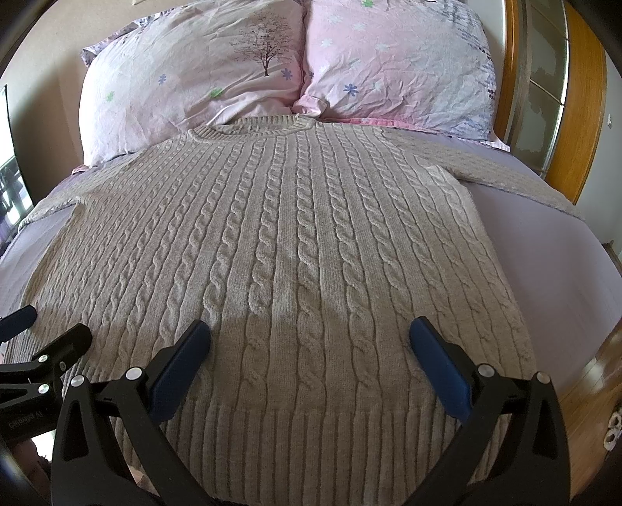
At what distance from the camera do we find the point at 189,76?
0.972ft

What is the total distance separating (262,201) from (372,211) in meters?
0.091

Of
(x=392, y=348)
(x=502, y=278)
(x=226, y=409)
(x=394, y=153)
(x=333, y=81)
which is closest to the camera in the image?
(x=226, y=409)

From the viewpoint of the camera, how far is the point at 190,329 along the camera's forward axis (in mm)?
97

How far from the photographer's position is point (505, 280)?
0.126m

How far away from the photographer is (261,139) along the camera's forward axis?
1.054ft

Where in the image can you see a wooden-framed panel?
(552, 86)

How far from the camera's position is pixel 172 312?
0.119 m

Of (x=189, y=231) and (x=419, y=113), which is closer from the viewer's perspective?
(x=189, y=231)

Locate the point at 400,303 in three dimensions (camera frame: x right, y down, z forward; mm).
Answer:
(49, 27, 124)

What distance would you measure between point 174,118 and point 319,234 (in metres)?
0.385

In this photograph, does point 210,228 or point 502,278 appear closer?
point 502,278

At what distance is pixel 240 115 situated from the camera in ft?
1.191

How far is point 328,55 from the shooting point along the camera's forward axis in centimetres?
31.8

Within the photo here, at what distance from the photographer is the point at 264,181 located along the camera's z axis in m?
0.223

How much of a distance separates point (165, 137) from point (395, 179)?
1.342ft

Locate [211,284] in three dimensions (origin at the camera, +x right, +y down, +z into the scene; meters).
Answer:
(-0.059, 0.018, 0.134)

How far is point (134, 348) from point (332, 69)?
462 mm
